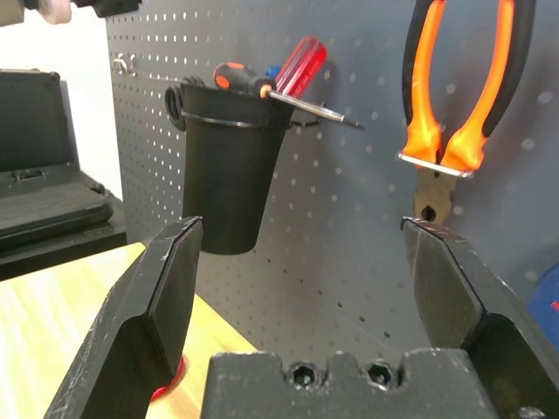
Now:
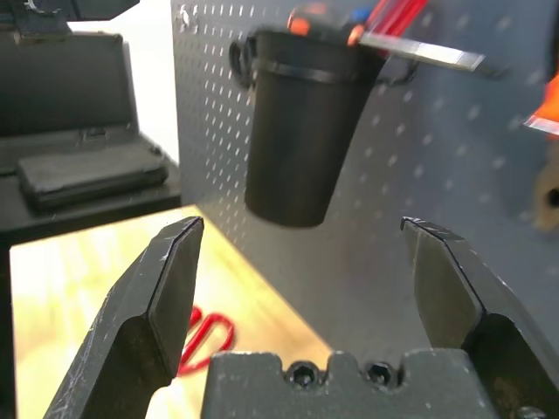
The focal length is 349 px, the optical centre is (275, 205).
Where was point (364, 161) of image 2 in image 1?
[290, 191]
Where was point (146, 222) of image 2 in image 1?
[91, 263]
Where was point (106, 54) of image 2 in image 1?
[43, 92]
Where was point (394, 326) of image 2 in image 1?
[329, 337]
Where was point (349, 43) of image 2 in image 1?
[262, 96]
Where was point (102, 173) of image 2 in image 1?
[40, 215]
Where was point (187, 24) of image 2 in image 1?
[125, 68]
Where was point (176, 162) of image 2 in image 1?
[120, 200]
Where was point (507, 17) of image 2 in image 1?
[381, 76]
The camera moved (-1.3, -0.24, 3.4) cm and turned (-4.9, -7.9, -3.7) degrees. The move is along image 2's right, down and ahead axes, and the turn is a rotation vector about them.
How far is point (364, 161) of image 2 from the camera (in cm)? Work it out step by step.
Same point in image 1: (290, 191)
Lens distortion: small
Corrected for the turn = (290, 191) rotated by (4.9, 7.9, 3.7) degrees = (341, 163)
Parallax in x = 341 − 364 = -23 px
Pixels from centre = 341 − 275 = 66 px
Depth = (focal length × move right − pixels from centre × move ahead) / parallax = (349 × (-1.3) − 66 × 3.4) / (-23) = (-453.7 − 224.4) / (-23) = -678.1 / (-23) = 29.5 cm
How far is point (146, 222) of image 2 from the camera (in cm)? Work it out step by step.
Same point in image 1: (91, 263)
Lens distortion: small
Corrected for the turn = (91, 263) rotated by (4.9, 7.9, 3.7) degrees = (148, 220)
Parallax in x = 148 − 146 = 2 px, too small to triangulate
Depth ≈ 60.2 cm
